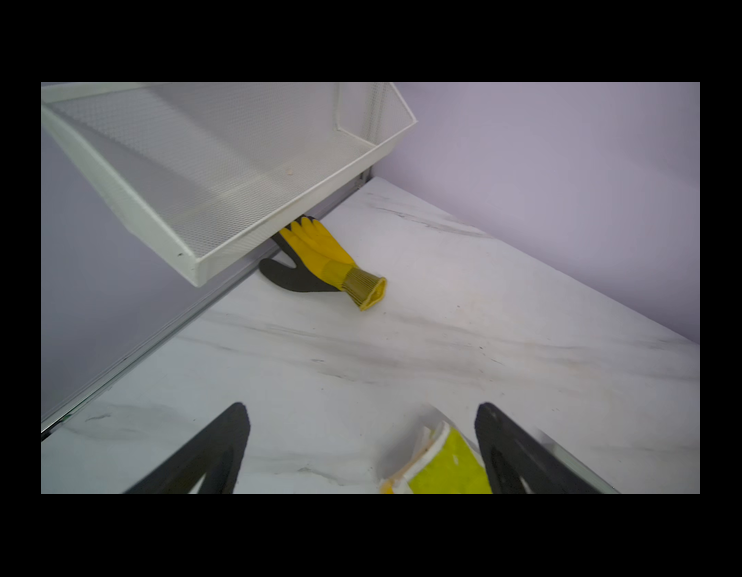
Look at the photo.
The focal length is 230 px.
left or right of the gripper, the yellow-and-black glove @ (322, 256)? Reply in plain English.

Relative to the gripper, the yellow-and-black glove @ (322, 256) is on the left.

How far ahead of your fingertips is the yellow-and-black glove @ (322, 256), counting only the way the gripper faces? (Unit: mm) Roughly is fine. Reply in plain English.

Along the gripper's pointing direction, the yellow-and-black glove @ (322, 256) lies ahead of the fingertips by 292 mm.

